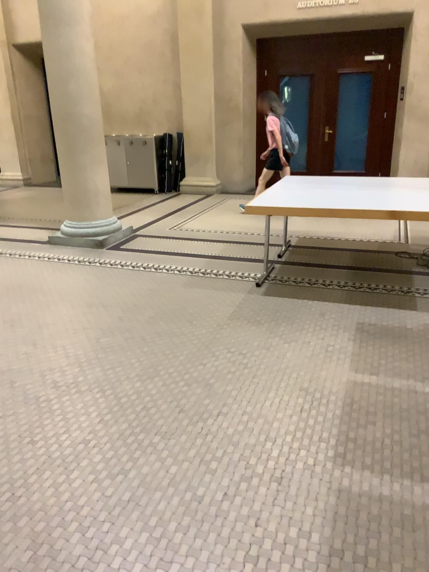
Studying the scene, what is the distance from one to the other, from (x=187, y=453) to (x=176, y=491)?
226 mm

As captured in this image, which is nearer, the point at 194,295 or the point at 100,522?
the point at 100,522

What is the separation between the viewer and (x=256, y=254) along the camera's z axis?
4875mm

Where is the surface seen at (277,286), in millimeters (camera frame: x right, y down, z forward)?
(545, 54, 4070)

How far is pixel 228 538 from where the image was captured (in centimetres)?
171

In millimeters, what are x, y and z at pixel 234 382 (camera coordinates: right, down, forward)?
(120, 582, 2693)

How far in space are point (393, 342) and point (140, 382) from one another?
1638 mm

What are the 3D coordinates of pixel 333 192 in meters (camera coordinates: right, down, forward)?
(1.02, -0.75, 4.06)

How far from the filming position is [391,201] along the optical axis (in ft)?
12.3

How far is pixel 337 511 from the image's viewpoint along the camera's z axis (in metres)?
1.81

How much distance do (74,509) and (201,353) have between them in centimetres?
134

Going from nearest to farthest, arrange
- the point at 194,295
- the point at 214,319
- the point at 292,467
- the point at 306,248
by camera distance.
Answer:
1. the point at 292,467
2. the point at 214,319
3. the point at 194,295
4. the point at 306,248

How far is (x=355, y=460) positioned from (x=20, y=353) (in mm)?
2156

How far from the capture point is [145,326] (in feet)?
11.2

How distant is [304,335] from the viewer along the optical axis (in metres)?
3.22

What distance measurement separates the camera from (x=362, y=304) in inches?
145

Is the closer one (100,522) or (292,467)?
(100,522)

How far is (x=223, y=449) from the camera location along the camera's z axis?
2156mm

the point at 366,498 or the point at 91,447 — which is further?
the point at 91,447

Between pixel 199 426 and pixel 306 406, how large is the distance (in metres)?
0.57

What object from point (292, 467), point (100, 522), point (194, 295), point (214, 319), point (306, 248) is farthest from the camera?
point (306, 248)

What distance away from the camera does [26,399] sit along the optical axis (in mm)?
2574

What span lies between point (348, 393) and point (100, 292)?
2.32 metres
